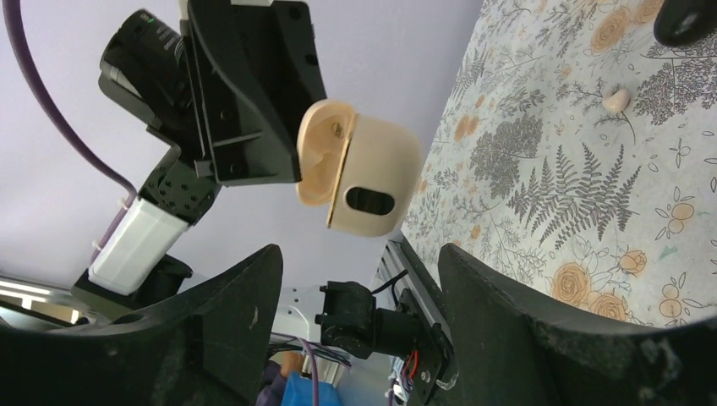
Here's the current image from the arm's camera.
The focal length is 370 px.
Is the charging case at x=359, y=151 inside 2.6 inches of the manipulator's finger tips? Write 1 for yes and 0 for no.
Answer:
1
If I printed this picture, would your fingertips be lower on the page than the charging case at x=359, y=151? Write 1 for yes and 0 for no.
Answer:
1
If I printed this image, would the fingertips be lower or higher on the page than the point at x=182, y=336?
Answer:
higher
